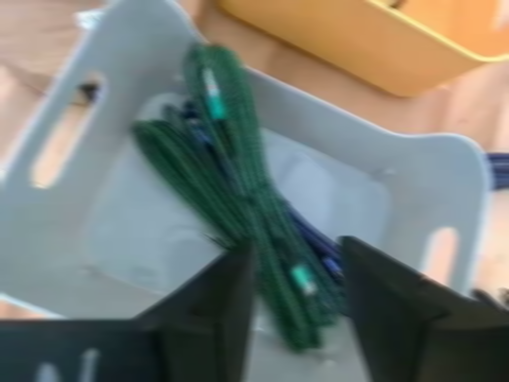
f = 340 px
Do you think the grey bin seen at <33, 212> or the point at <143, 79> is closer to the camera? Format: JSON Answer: {"estimate": "grey bin seen at <33, 212>"}
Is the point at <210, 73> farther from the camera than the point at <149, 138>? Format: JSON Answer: {"estimate": false}
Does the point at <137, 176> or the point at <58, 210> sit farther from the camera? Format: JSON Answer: {"estimate": "point at <137, 176>"}
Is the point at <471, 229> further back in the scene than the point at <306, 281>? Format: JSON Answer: {"estimate": false}
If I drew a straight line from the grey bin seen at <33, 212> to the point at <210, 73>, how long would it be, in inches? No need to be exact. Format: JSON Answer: {"estimate_in": 4}
